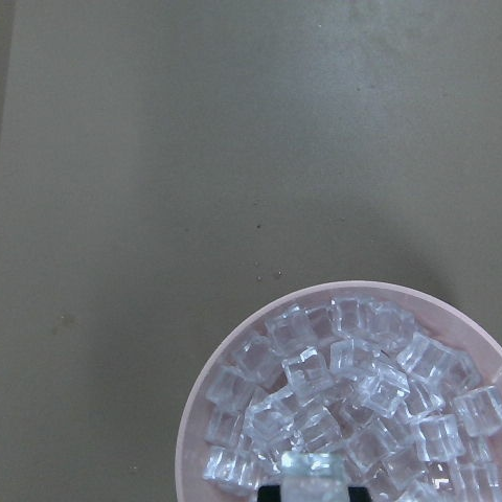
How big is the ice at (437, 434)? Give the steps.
Real size ≈ 2.7 cm
Edge pixels: (433, 416), (443, 460)
Apparent size = √((443 - 433)² + (460 - 416)²) = 45 px
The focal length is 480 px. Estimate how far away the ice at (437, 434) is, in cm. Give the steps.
Depth = focal length · real size / apparent size = 480 · 2.7 / 45 = 28.8 cm
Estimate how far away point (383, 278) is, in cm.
36.3
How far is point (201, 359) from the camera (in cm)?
36.4
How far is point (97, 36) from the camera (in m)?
0.384
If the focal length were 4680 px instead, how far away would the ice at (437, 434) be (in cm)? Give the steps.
Depth = focal length · real size / apparent size = 4680 · 2.7 / 45 = 280.8 cm
